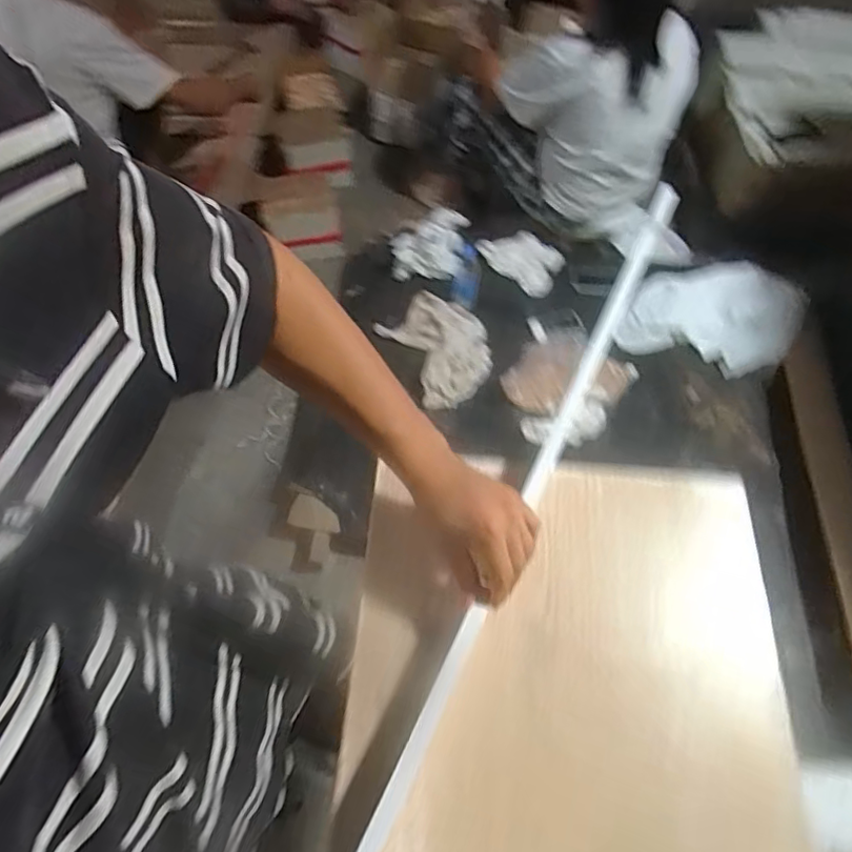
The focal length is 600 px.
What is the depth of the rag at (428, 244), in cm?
188.8
